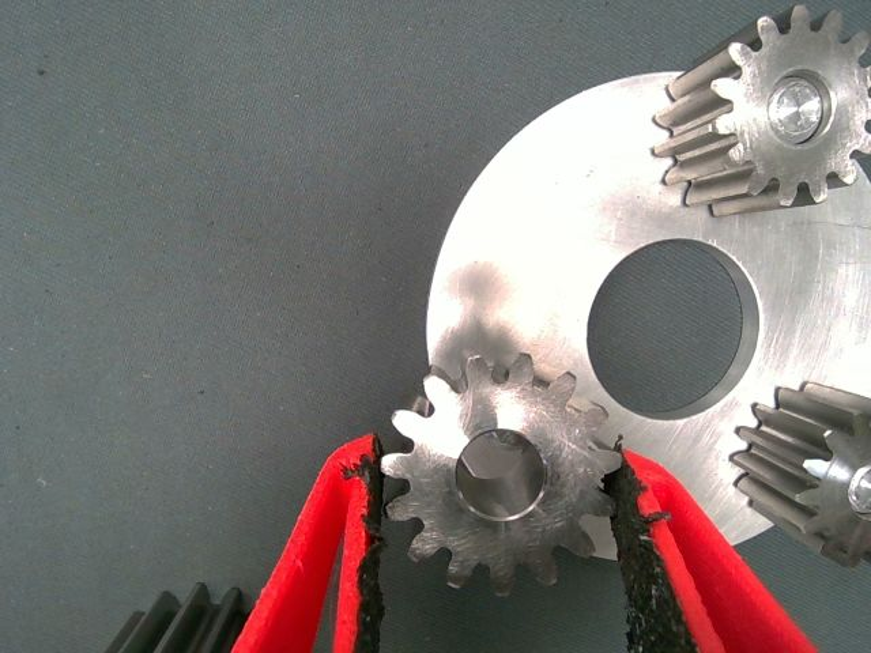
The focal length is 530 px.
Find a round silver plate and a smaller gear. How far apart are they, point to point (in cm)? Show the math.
Round silver plate: at (545, 272), depth ≈ 14.3 cm
Smaller gear: at (502, 470), depth ≈ 9.4 cm
Difference in the image plane ≈ 4.4 cm
Depth difference = 14.3 - 9.4 = 4.9 cm
Total distance = √(difference in the image plane² + depth difference²) = √(4.4² + 4.9²) = 6.6 cm
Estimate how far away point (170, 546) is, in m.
0.151
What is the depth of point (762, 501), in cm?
14.6
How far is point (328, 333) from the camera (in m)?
0.146
